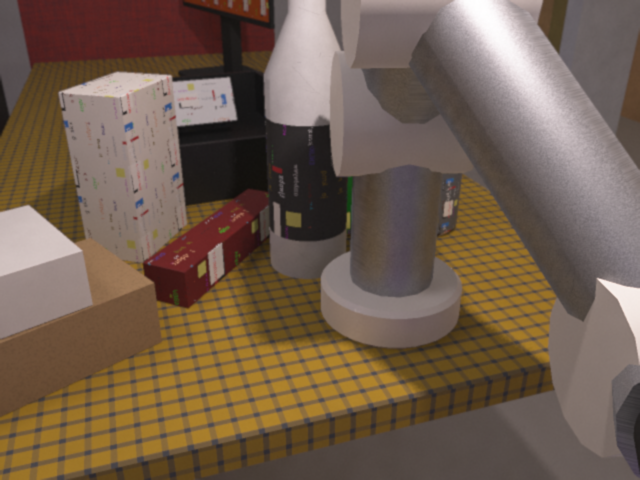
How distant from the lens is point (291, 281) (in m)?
0.58

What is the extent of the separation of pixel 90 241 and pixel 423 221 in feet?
0.94

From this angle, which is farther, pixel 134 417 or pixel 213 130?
pixel 213 130

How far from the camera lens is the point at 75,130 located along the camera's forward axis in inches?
22.26

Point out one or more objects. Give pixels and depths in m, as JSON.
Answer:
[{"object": "monitor", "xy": [232, 29], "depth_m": 1.342}]

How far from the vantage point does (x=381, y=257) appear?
1.564ft

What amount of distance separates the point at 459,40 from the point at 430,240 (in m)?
0.19

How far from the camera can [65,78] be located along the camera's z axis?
4.617 ft

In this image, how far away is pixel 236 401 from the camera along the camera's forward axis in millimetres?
431

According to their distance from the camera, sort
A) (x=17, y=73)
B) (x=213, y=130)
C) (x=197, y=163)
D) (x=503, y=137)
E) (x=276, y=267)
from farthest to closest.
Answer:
(x=17, y=73) → (x=213, y=130) → (x=197, y=163) → (x=276, y=267) → (x=503, y=137)

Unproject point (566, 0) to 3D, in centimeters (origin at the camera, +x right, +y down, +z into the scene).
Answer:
(163.4, -158.8, 404.1)

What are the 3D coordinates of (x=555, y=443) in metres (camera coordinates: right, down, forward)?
(0.501, 0.433, 1.297)

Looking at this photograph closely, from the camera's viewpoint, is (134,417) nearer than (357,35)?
No

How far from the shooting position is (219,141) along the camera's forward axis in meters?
0.73

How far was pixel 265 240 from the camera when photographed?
658 mm

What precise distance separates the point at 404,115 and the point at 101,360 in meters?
0.29

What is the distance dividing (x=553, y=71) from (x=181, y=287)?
13.67 inches

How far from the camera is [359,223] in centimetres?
48.1
